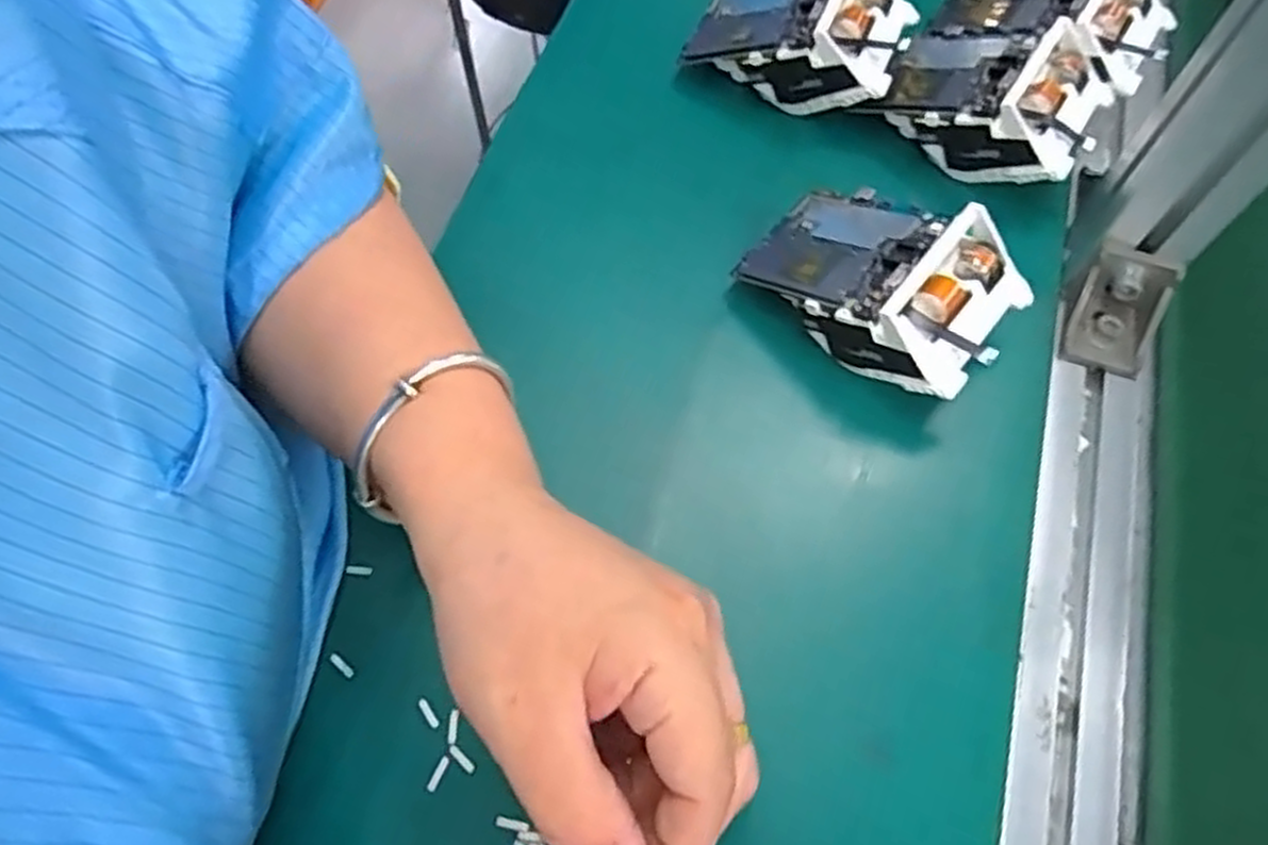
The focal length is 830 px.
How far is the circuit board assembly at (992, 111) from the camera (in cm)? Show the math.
Opposite edges: (881, 101), (1111, 101)
True size ≈ 11.8 cm
Size in the image = 1111 − 881 = 230 px
Distance from the camera = focal length × true size ÷ size in the image = 830 × 11.8 ÷ 230 = 42.6 cm
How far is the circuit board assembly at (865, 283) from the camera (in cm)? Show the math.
Opposite edges: (800, 199), (993, 361)
True size ≈ 11.3 cm
Size in the image = √((993 − 800)² + (361 − 199)²) = 252 px
Distance from the camera = focal length × true size ÷ size in the image = 830 × 11.3 ÷ 252 = 37.2 cm
